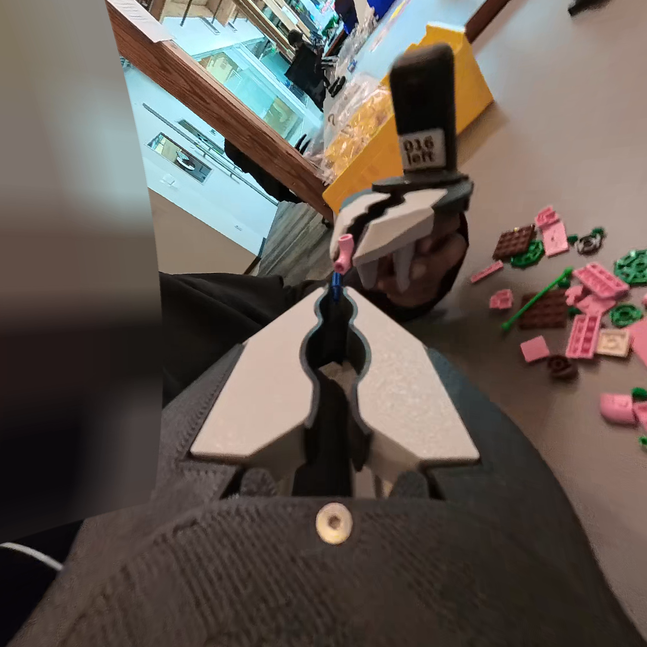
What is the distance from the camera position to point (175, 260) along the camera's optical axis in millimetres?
3851

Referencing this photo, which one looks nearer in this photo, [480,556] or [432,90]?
[480,556]

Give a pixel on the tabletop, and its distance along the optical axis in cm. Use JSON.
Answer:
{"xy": [575, 442], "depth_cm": 18.4}

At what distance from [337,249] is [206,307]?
248mm

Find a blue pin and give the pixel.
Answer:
(335, 287)

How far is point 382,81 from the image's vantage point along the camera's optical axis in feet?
1.809

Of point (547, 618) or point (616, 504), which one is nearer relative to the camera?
point (547, 618)

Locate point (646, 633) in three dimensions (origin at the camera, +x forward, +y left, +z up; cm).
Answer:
(13.6, -14.8, -14.2)

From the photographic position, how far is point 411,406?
75mm

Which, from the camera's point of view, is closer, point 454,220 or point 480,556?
point 480,556

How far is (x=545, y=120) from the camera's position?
0.323 meters

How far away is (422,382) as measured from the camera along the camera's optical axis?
0.081m

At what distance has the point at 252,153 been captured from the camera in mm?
1784

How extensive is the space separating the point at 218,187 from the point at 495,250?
4988 mm

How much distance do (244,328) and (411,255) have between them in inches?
9.31

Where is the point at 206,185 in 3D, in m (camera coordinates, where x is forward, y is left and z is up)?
(4.393, 1.695, 2.012)

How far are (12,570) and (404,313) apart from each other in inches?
13.54

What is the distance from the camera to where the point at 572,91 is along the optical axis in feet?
1.018

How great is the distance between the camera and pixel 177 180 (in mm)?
4100
